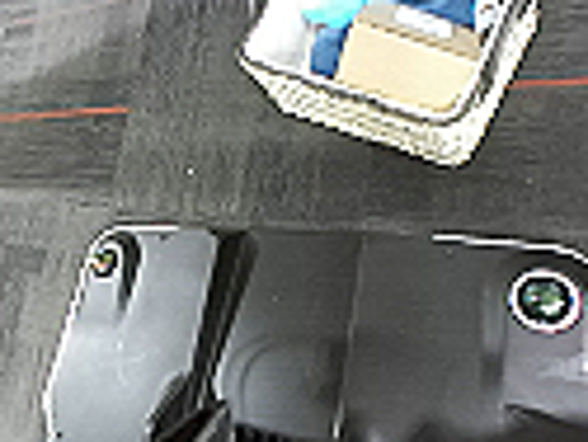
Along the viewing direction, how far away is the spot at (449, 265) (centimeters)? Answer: 42.1
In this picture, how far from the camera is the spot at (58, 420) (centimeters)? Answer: 52.4
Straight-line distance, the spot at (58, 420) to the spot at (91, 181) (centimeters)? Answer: 65.1
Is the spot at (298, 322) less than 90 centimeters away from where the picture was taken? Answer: yep
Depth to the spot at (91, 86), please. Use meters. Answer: 1.096
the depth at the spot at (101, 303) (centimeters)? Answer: 56.6
